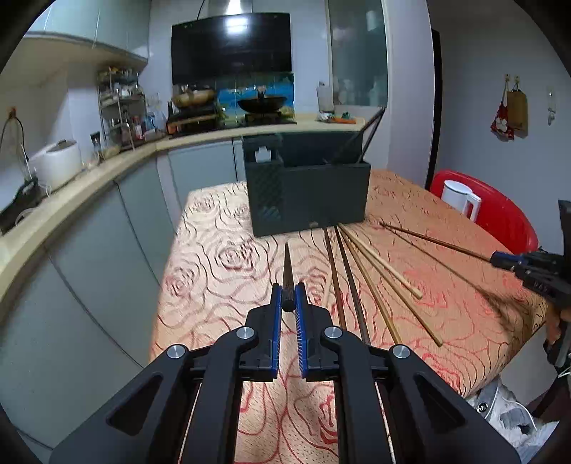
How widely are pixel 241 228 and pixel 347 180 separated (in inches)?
8.18

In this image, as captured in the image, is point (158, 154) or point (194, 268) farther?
point (158, 154)

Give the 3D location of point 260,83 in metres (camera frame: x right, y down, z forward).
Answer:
(-0.185, -1.149, 1.356)

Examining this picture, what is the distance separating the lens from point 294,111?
5.034ft

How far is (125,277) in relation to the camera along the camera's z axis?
0.644 m

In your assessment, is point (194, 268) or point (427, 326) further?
point (194, 268)

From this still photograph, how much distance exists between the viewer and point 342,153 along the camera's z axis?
365 mm

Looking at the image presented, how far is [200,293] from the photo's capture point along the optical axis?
270mm

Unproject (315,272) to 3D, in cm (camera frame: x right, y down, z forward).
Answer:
(4.2, 5.0, 29.9)

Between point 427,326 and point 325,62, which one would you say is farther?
point 325,62

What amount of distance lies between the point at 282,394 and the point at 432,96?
4.497 feet

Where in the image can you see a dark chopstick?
(287,275)

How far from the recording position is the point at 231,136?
105.9 cm

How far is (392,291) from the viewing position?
25.8 centimetres

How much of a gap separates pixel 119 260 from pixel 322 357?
82.6 cm

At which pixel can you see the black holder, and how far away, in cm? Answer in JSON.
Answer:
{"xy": [311, 200], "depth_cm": 35.7}

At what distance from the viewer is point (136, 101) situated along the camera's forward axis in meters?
1.093

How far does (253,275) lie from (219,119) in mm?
1440

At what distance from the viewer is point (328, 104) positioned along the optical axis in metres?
1.440
